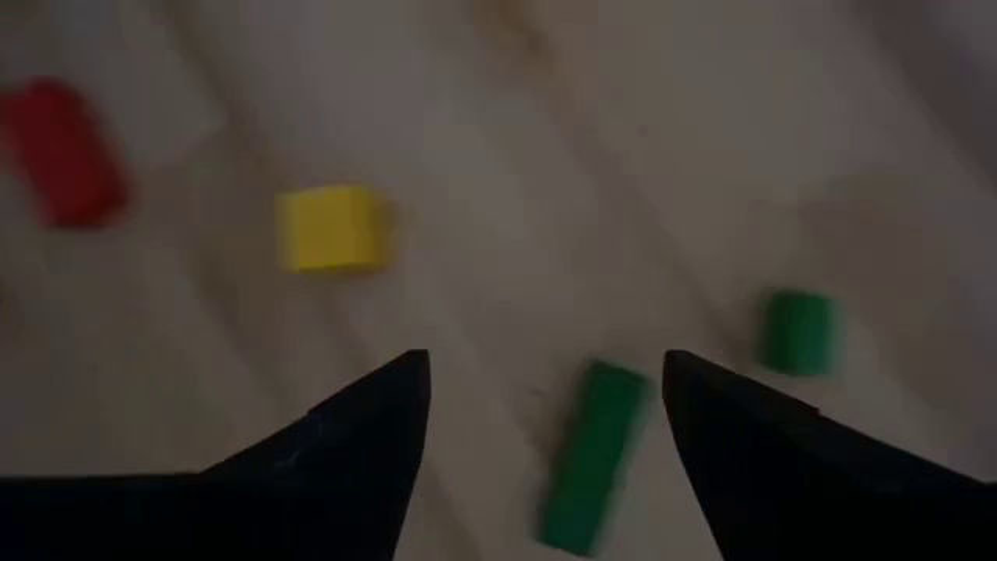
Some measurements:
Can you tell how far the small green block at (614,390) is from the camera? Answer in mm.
Approximately 198 millimeters
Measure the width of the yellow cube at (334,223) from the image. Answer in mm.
Approximately 38 millimeters
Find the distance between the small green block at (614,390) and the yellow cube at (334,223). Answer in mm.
Approximately 125 millimeters
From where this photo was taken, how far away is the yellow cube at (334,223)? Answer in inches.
Approximately 7.5 inches
